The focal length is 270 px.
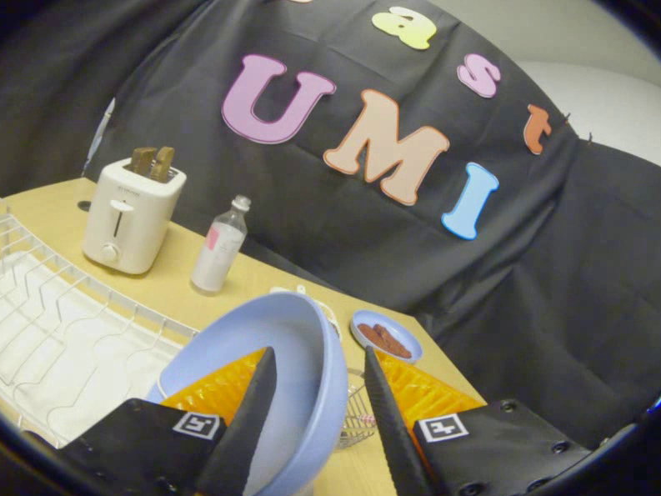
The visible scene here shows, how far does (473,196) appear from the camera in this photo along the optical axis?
88.1cm

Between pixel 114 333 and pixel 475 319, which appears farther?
pixel 475 319

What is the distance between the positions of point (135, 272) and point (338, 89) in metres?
0.779

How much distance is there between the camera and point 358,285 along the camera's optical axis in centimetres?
89.9

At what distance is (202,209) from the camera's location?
30.10 inches

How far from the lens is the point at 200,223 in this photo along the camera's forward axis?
0.779m

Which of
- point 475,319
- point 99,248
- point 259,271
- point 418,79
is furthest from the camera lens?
point 475,319

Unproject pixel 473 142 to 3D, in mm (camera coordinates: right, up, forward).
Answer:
(521, 438, 832)

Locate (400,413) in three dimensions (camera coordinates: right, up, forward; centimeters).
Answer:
(2.6, -7.0, 8.0)

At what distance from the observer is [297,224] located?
0.829 m

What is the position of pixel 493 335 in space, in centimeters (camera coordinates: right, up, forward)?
(67.2, -41.7, 92.8)

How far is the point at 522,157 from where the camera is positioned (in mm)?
882

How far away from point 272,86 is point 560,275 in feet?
4.319

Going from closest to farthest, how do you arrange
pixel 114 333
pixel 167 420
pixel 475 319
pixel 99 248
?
pixel 167 420 < pixel 114 333 < pixel 99 248 < pixel 475 319

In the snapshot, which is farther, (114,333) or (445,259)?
(445,259)

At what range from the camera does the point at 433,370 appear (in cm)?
55.1

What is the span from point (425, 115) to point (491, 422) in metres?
0.956

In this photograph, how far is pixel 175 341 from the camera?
0.969 ft

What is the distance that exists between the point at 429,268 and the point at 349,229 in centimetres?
32.4

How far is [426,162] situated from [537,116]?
742 millimetres

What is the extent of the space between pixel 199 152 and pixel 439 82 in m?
0.853

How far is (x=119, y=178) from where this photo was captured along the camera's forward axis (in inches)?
12.02

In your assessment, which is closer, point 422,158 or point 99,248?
point 99,248
